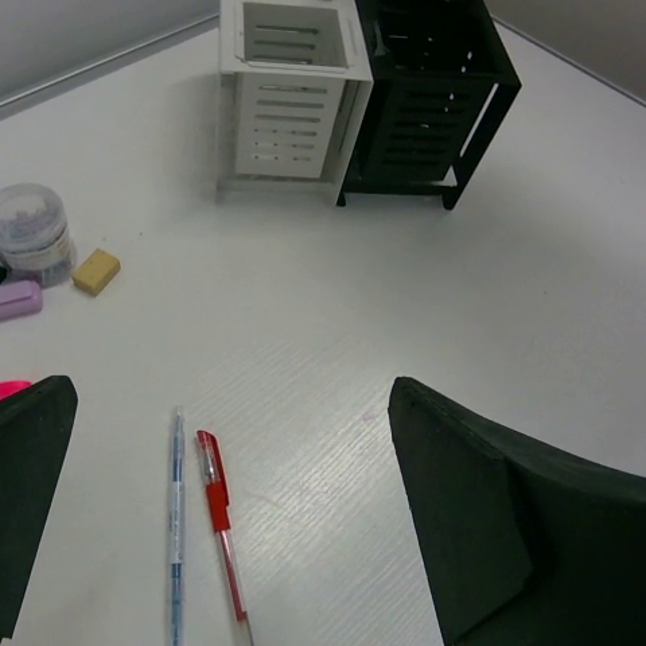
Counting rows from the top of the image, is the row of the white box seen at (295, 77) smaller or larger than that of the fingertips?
The row number is smaller for the white box seen at (295, 77).
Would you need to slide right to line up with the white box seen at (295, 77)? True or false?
True
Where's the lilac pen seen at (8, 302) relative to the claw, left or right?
Easy: left.
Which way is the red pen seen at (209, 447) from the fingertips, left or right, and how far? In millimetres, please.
Maybe 21 mm to the left.
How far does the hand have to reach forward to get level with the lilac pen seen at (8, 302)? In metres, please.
Looks like 0.176 m.
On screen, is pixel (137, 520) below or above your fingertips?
In the photo, pixel (137, 520) is below the fingertips.
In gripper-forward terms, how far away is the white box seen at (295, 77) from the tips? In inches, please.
Something like 11.0 in.
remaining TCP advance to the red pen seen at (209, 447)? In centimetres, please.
Still 7.7 cm.
